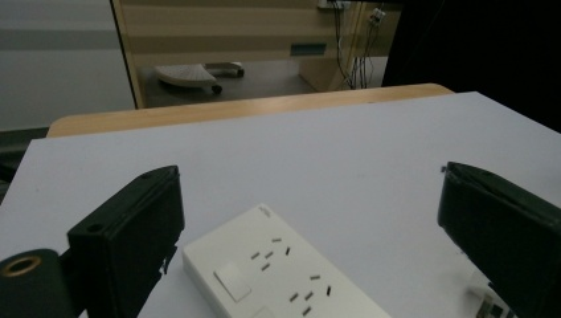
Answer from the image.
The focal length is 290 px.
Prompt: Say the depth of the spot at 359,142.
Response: 41.7 centimeters.

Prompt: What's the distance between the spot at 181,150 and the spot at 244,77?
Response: 179.6 centimeters.

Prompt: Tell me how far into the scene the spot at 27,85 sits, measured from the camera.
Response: 111.9 centimeters.

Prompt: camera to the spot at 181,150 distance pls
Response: 36.0 centimeters.

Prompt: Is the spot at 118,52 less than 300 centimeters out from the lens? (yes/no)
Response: Yes.

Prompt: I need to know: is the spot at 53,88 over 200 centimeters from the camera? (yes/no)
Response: No.

